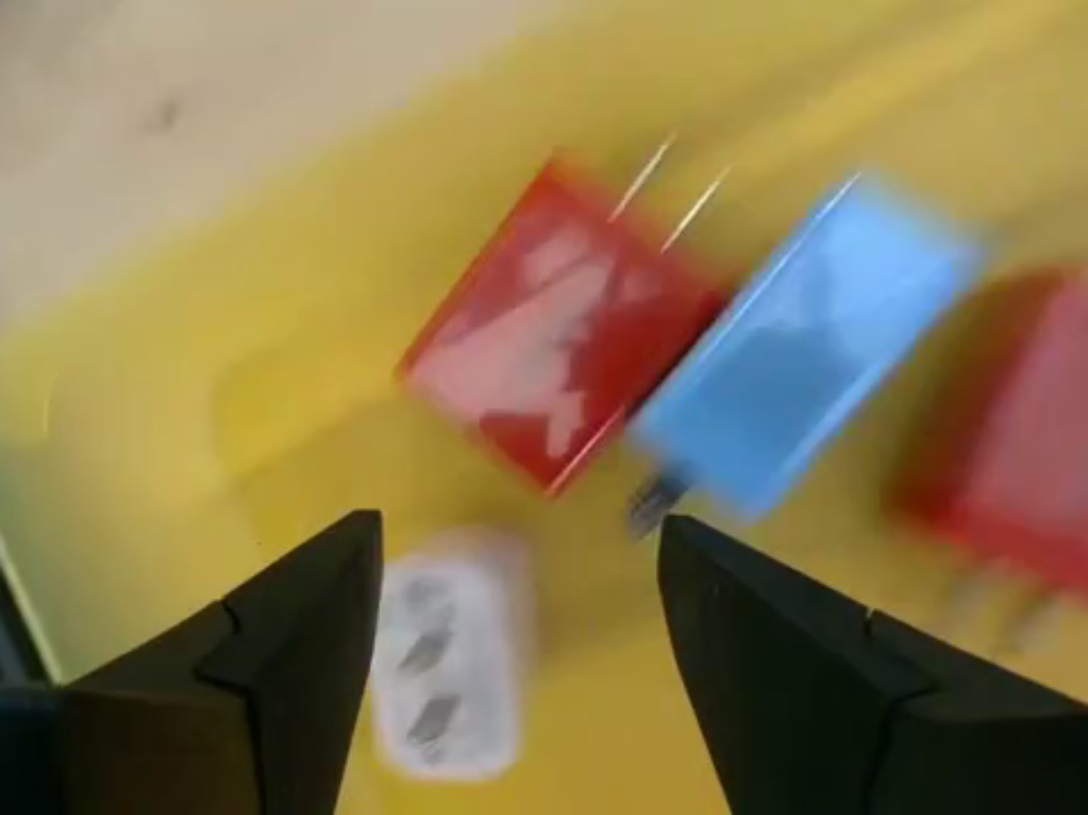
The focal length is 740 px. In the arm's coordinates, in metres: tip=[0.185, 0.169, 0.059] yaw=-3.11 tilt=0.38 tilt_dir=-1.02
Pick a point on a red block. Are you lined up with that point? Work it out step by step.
Red block: pixel (571, 316)
Spot straight below the gripper: (541, 504)
Error right in the picture ≈ 0.006 m
Error up in the picture ≈ 0.038 m
Picture right, in the arm's axes = (cos(yaw), sin(yaw)) = (cos(-3.11), sin(-3.11)) = (-1.000, -0.032)
Picture up, in the arm's axes = (-sin(yaw), cos(yaw)) = (0.032, -1.000)
Move = error right × picture right + error up × picture up = 0.006 × (-1.000, -0.032) + 0.038 × (0.032, -1.000) = (-0.005, -0.038) m
Target = tip + move = (0.185, 0.169) + (-0.005, -0.038) = (0.180, 0.131) m
Length of the move = √((-0.005)² + (-0.038)²) = 0.038 m
Lined up (within 0.02 m)? 0.038 ≥ 0.02, so no
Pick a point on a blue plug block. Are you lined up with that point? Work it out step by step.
Blue plug block: pixel (823, 321)
Spot straight below the gripper: (541, 504)
Error right in the picture ≈ 0.048 m
Error up in the picture ≈ 0.034 m
Picture right, in the arm's axes = (cos(yaw), sin(yaw)) = (cos(-3.11), sin(-3.11)) = (-1.000, -0.032)
Picture up, in the arm's axes = (-sin(yaw), cos(yaw)) = (0.032, -1.000)
Move = error right × picture right + error up × picture up = 0.048 × (-1.000, -0.032) + 0.034 × (0.032, -1.000) = (-0.047, -0.036) m
Target = tip + move = (0.185, 0.169) + (-0.047, -0.036) = (0.138, 0.133) m
Length of the move = √((-0.047)² + (-0.036)²) = 0.059 m
Lined up (within 0.02 m)? 0.059 ≥ 0.02, so no
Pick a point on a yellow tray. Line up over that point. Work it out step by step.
Yellow tray: pixel (182, 418)
Spot straight below the gripper: (541, 504)
Error right in the picture ≈ -0.100 m
Error up in the picture ≈ 0.017 m
Picture right, in the arm's axes = (cos(yaw), sin(yaw)) = (cos(-3.11), sin(-3.11)) = (-1.000, -0.032)
Picture up, in the arm's axes = (-sin(yaw), cos(yaw)) = (0.032, -1.000)
Move = error right × picture right + error up × picture up = -0.100 × (-1.000, -0.032) + 0.017 × (0.032, -1.000) = (0.101, -0.014) m
Target = tip + move = (0.185, 0.169) + (0.101, -0.014) = (0.286, 0.155) m
Length of the move = √(0.101² + (-0.014)²) = 0.102 m
Lined up already (within 0.02 m)? 0.102 ≥ 0.02, so no
